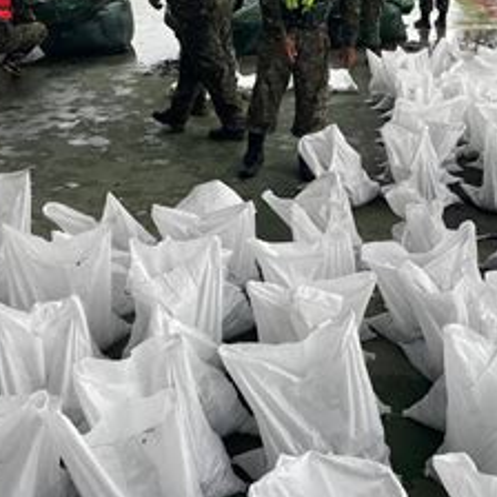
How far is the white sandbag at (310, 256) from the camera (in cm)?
293.0
